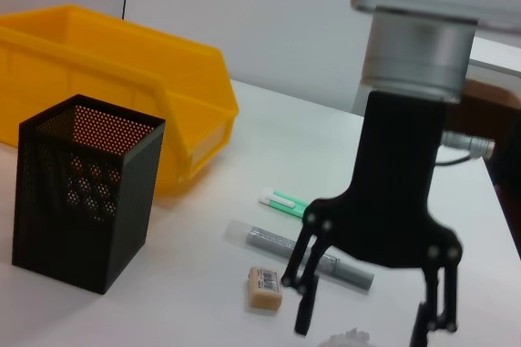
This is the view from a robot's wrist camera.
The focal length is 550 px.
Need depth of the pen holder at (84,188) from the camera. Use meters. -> Approx. 0.36 m
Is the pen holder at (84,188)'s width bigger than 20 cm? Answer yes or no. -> No
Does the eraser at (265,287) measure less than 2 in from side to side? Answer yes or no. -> Yes
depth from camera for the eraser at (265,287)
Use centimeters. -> Approx. 41 cm
